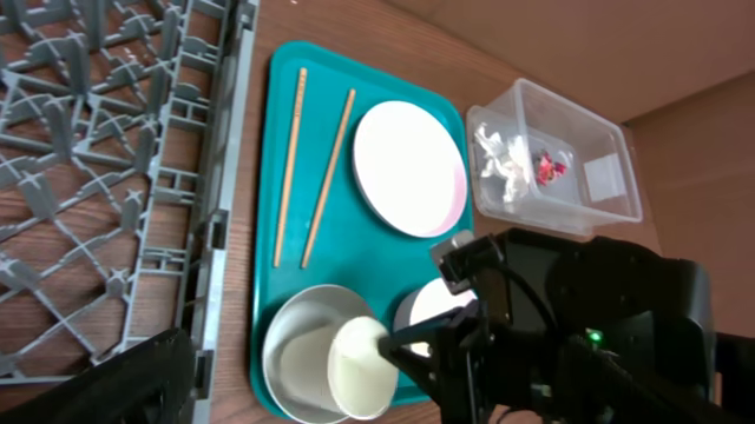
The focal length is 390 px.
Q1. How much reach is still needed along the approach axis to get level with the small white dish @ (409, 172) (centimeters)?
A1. 41.5 cm forward.

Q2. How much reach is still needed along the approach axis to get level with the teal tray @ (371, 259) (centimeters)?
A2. 31.0 cm forward.

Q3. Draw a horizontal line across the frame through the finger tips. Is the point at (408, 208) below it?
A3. No.

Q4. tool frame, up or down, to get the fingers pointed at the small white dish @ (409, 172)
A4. Move the gripper down.

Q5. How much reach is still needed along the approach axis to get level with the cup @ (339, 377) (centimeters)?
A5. 14.3 cm forward.

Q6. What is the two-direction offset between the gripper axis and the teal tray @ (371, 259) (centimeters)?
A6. Shift 0.9 cm left and 17.6 cm down.

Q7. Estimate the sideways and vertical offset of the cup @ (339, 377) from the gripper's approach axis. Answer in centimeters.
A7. Shift 3.1 cm left and 17.7 cm down.

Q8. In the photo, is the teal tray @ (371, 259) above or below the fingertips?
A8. The teal tray @ (371, 259) appears above the fingertips in the photo.

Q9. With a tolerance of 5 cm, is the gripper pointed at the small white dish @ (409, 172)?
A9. no

